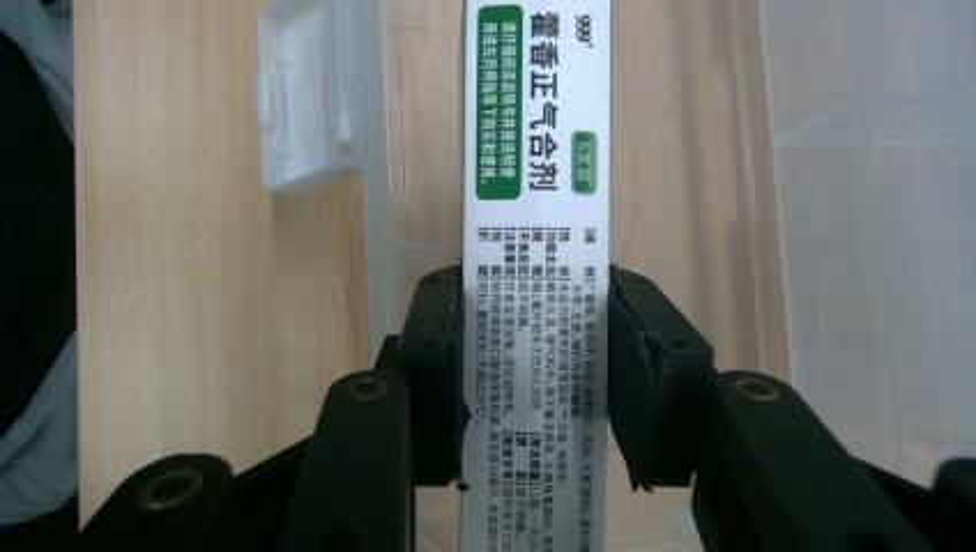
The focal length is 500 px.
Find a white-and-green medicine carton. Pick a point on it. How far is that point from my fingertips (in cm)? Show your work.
Where the fingertips would meet: at (526, 304), depth ≈ 11.2 cm
White-and-green medicine carton: at (537, 40), depth ≈ 9.5 cm
Forward = object depth − fingertip depth = 9.5 − 11.2 = -1.7 cm
Right of the fingertips ≈ 0.1 cm
Down from the fingertips ≈ -5.1 cm
Distance = √(forward² + right² + down²) = √((-1.7)² + 0.1² + (-5.1)²) = 5.4 cm
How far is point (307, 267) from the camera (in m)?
0.235
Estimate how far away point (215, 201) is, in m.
0.233
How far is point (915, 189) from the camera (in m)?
0.274
